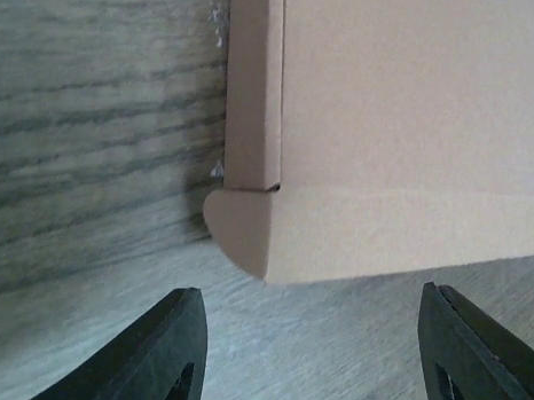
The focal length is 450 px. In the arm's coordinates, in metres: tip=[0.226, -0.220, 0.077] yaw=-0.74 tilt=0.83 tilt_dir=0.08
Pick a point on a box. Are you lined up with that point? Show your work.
Box: pixel (395, 133)
Going straight down, the gripper lands at: (188, 275)
Gap right in the picture ≈ 0.067 m
Gap up in the picture ≈ 0.050 m
Picture right, in the arm's axes = (cos(yaw), sin(yaw)) = (cos(-0.74), sin(-0.74)) = (0.738, -0.674)
Picture up, in the arm's axes = (-sin(yaw), cos(yaw)) = (0.674, 0.738)
Move = gap right × picture right + gap up × picture up = 0.067 × (0.738, -0.674) + 0.050 × (0.674, 0.738) = (0.083, -0.008) m
Target = tip + move = (0.226, -0.220) + (0.083, -0.008) = (0.309, -0.228) m
Length of the move = √(0.083² + (-0.008)²) = 0.083 m
Lined up (within 0.02 m)? 0.083 ≥ 0.02, so no
